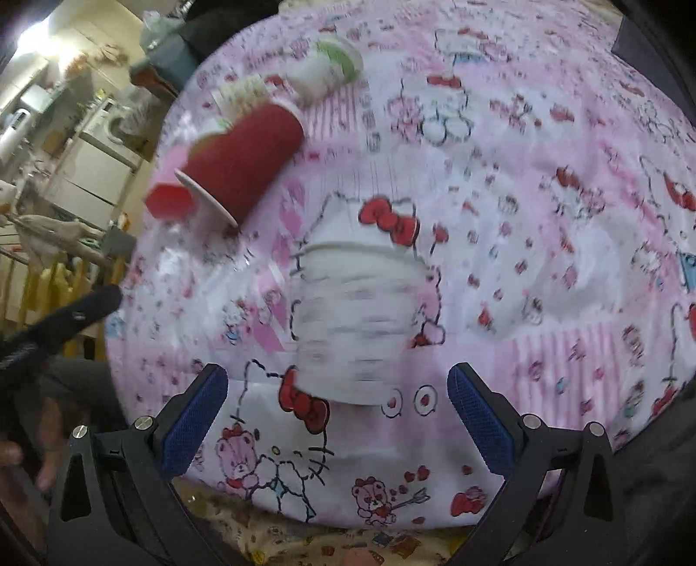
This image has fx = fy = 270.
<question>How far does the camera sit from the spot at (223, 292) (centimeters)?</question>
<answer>About 22.4cm.</answer>
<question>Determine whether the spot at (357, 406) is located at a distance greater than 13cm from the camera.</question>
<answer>Yes.</answer>
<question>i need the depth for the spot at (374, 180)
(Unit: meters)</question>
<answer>About 0.217m.</answer>
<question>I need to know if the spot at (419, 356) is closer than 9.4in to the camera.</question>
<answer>Yes.</answer>
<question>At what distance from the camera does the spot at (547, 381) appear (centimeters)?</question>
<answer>About 11.9cm.</answer>
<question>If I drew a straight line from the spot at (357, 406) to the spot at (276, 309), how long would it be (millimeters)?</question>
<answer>About 91mm.</answer>
